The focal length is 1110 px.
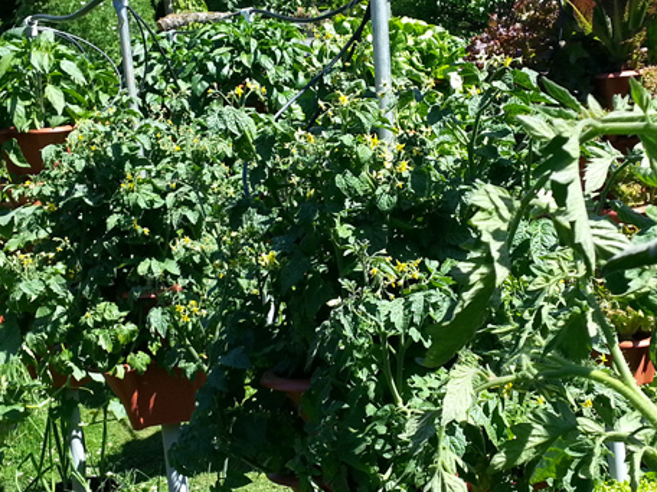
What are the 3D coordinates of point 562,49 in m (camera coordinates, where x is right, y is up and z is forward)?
(0.58, 0.49, 2.72)

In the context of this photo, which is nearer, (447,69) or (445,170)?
(445,170)

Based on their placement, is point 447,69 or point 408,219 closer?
point 408,219

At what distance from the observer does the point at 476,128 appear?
5.54 ft

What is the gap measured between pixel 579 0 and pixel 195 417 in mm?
1383

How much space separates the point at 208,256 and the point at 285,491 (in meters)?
2.59

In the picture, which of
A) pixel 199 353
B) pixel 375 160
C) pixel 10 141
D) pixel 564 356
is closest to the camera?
pixel 564 356

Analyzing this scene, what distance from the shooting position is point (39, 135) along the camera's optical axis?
3.91 meters

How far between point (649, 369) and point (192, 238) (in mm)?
1155

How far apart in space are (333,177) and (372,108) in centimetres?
13

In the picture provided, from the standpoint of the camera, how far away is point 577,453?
1.03 m

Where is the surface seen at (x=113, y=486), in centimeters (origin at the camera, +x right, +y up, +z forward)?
(-93, -104, 485)

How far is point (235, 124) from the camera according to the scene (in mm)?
2758

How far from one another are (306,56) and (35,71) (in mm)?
990

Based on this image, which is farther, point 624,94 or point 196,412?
point 624,94

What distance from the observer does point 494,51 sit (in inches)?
116

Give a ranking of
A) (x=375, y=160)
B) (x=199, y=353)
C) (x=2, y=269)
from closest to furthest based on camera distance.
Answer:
1. (x=375, y=160)
2. (x=199, y=353)
3. (x=2, y=269)

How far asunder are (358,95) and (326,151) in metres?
0.20

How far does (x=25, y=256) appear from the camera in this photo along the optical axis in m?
3.02

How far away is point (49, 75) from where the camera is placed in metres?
4.10

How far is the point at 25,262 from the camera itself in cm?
299

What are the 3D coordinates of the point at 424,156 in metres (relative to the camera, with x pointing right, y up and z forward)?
(0.15, 0.14, 1.73)

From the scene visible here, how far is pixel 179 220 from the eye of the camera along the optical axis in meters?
2.75
